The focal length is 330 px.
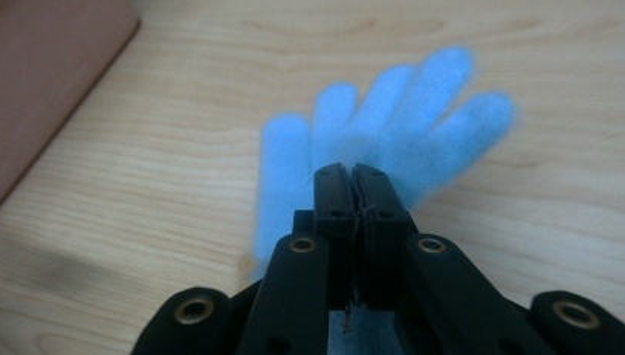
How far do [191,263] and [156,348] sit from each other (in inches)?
4.55

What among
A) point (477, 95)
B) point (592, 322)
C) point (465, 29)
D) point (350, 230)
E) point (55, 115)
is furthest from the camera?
point (55, 115)

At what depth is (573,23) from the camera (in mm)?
178

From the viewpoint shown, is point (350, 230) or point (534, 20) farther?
point (534, 20)

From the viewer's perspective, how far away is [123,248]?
172 millimetres

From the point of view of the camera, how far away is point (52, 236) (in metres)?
0.186

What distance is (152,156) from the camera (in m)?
0.199

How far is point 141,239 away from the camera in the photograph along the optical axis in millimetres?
172

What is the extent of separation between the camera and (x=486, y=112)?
0.163 metres

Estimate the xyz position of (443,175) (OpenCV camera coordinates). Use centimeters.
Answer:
(5.9, -0.1, 14.9)

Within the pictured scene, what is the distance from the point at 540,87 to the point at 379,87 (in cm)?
7.9

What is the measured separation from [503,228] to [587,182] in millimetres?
41

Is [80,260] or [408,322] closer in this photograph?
[408,322]

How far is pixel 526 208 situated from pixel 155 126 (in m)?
0.209

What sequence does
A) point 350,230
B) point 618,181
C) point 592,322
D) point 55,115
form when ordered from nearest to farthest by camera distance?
point 592,322 < point 350,230 < point 618,181 < point 55,115

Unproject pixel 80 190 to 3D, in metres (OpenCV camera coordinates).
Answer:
(-0.140, 0.008, 0.199)

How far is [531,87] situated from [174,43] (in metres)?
0.239

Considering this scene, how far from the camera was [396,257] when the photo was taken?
0.252ft

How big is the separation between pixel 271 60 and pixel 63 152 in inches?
5.94

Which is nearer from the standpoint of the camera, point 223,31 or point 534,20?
point 534,20

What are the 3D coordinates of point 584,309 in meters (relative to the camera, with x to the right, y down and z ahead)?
(0.046, 0.022, 0.055)

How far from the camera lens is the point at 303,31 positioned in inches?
8.88

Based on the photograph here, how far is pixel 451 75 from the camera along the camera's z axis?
0.586ft
